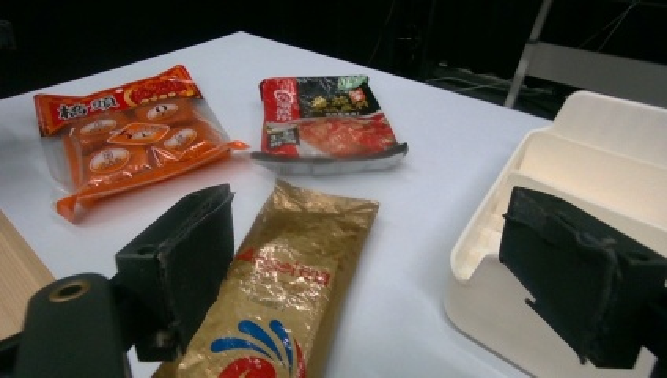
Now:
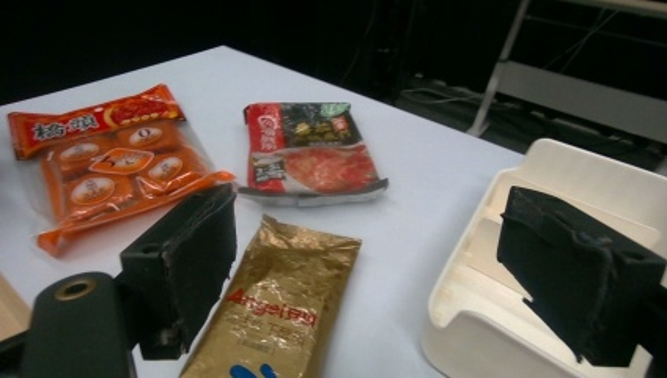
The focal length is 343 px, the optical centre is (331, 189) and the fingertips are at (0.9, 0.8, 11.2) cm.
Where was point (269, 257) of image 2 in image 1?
[282, 219]
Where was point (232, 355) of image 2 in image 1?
[240, 310]
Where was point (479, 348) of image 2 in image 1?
[506, 299]
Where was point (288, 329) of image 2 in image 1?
[300, 287]
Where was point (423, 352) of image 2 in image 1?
[446, 312]
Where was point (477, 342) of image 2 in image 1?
[504, 291]
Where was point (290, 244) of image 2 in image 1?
[304, 208]
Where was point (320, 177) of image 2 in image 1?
[335, 141]
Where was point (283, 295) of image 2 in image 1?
[295, 254]
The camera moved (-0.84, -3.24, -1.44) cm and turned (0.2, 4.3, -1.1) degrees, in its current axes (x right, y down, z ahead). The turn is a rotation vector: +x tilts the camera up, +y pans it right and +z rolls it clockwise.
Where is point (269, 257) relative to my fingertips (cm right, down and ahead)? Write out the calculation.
In image 1: (282, 219)
Lens distortion: small
Corrected for the turn = (282, 219) rotated by (-0.2, -4.3, 1.1) degrees = (255, 219)
Parallax in y = 219 − 257 = -38 px
Pixels from centre = 219 − 189 = 30 px
Depth = (focal length × move down − pixels from centre × move ahead) ÷ parallax = (343 × (-3.24) − 30 × (-1.44)) ÷ (-38) = (-1111.32 − (-43.2)) ÷ (-38) = -1068.12 ÷ (-38) = 28.1 cm
Right of the camera = (x − centre x) × depth ÷ focal length = (269 − 331) × 28.1 ÷ 343 = -5.1 cm
Down from the camera = (y − centre y) × depth ÷ focal length = (257 − 189) × 28.1 ÷ 343 = 5.6 cm
Offset = (right, down, depth) − fingertips = (-5.1, 5.6, 28.1) − (0.9, 0.8, 11.2) = (-6.0, 4.8, 16.9) cm
Between the fingers? no
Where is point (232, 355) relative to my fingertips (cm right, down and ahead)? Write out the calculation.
In image 1: (240, 310)
Lens distortion: small
Corrected for the turn = (240, 310) rotated by (-0.2, -4.3, 1.1) degrees = (209, 312)
Parallax in y = 312 − 355 = -43 px
Pixels from centre = 312 − 189 = 123 px
Depth = (focal length × move down − pixels from centre × move ahead) ÷ parallax = (343 × (-3.24) − 123 × (-1.44)) ÷ (-43) = (-1111.32 − (-177.12)) ÷ (-43) = -934.2 ÷ (-43) = 21.7 cm
Right of the camera ≈ -6.4 cm
Down from the camera ≈ 10.6 cm
Offset = (right, down, depth) − fingertips = (-6.4, 10.6, 21.7) − (0.9, 0.8, 11.2) = (-7.3, 9.8, 10.5) cm
Between the fingers? no
